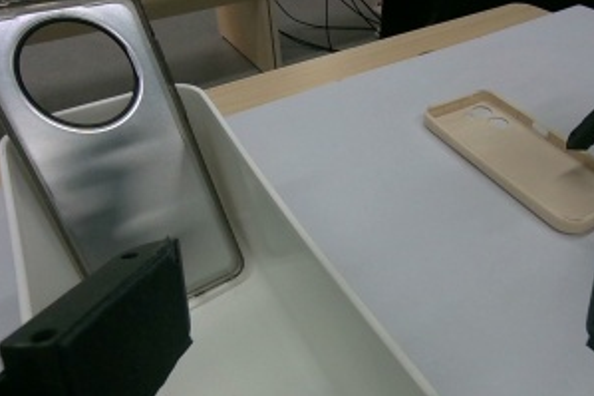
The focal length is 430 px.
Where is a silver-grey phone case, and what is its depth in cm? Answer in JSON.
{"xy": [120, 178], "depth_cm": 22.5}
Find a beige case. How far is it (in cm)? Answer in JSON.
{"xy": [569, 188], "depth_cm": 32.4}
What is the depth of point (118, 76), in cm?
186.1
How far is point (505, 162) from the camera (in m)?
0.346
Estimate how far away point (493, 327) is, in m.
0.242
